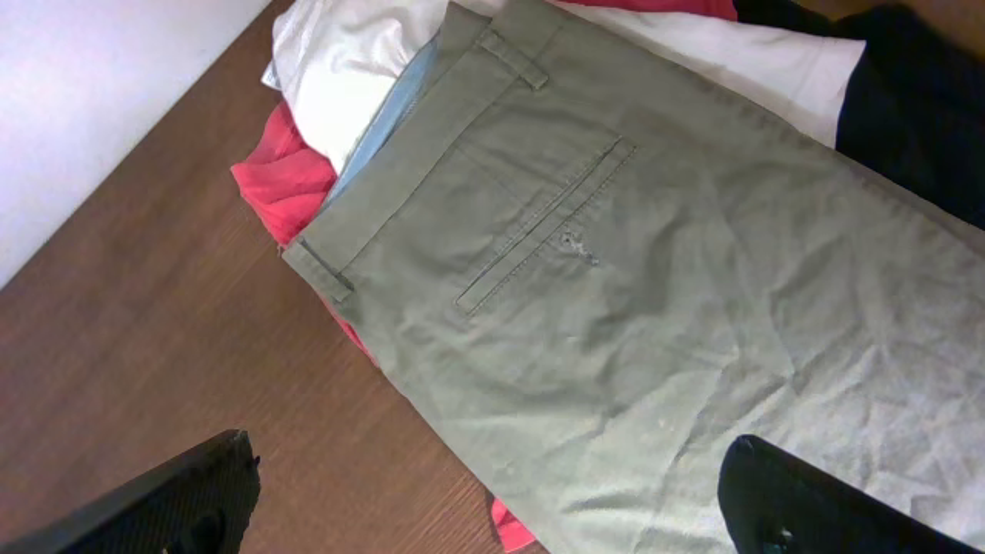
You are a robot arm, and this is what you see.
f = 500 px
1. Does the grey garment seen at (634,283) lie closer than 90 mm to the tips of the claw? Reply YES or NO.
NO
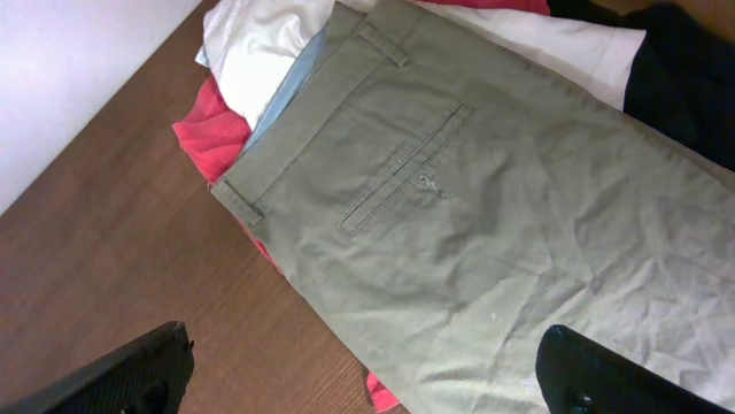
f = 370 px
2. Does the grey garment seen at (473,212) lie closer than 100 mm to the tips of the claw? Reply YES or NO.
NO
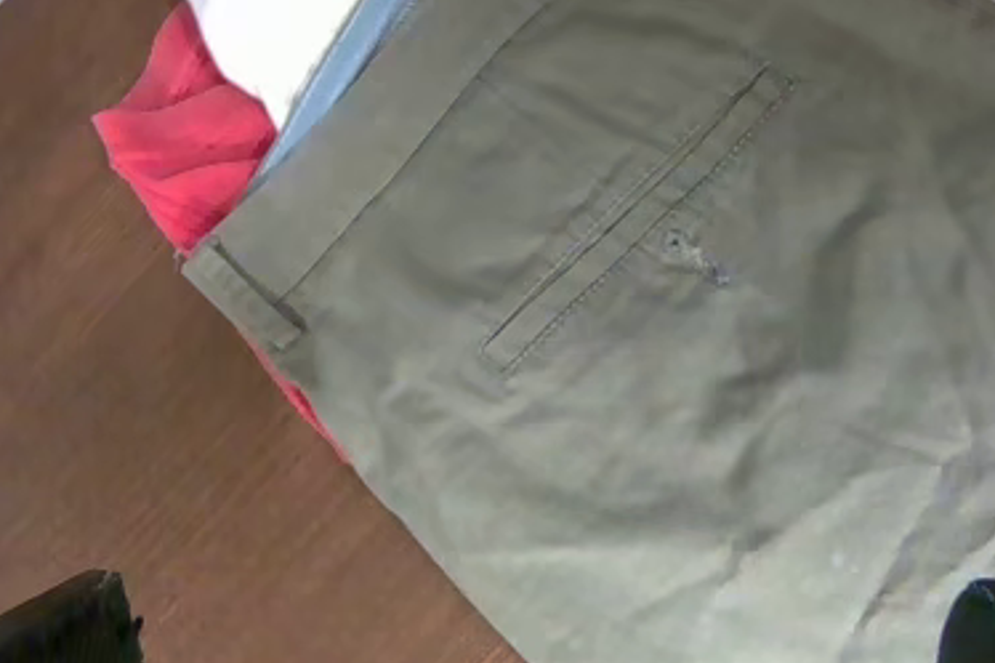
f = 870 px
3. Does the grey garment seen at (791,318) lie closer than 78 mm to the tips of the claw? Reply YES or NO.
NO
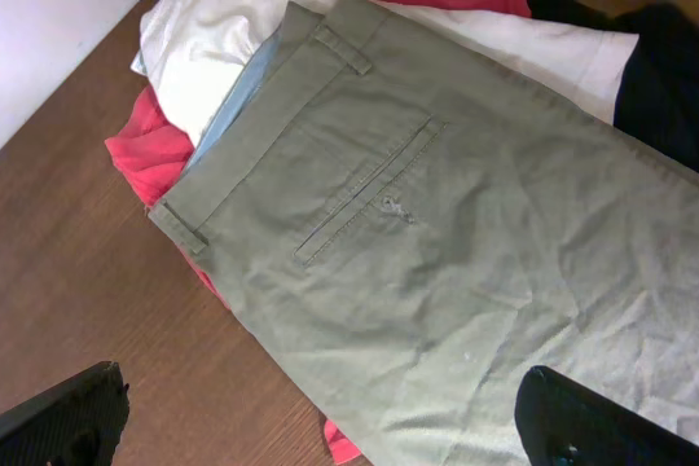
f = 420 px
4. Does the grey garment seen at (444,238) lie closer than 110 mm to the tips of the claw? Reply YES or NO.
NO
